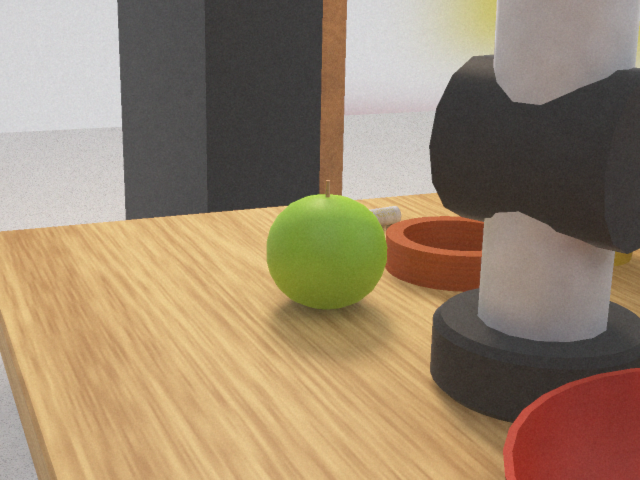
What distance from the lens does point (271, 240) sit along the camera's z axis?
57.1 cm

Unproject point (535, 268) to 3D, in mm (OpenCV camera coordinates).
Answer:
(99, 13, 444)

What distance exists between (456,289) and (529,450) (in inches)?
11.33

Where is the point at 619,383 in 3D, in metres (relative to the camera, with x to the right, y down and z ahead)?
(0.116, 0.056, 0.375)

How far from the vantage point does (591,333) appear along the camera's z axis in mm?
455

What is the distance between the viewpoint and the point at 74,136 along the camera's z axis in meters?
4.67

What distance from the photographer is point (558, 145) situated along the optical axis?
41.3cm

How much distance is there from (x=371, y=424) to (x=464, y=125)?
14.4 centimetres

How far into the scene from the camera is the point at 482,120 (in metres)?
0.44

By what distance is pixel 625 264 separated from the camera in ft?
2.25

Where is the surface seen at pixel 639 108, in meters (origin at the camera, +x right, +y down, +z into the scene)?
(0.136, -0.056, 0.411)

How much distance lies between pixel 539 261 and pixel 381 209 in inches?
12.99

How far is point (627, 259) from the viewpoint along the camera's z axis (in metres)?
0.69

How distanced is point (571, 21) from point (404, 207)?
0.43 m

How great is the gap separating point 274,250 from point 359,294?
0.185 ft

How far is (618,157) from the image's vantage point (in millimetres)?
405

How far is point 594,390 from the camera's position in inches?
14.54

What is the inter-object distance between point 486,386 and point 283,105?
3.755ft

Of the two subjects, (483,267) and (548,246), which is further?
(483,267)
